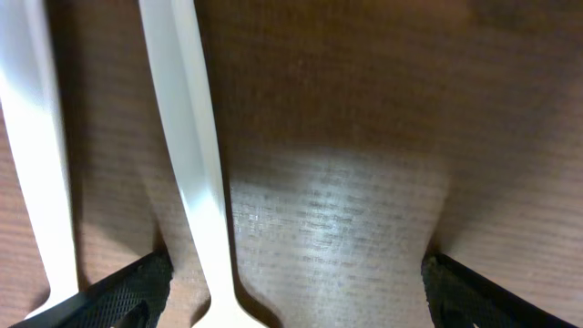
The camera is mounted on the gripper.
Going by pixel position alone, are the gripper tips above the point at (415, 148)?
no

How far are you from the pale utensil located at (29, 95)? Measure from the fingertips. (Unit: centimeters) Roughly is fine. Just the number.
8

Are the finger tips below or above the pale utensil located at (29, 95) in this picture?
below

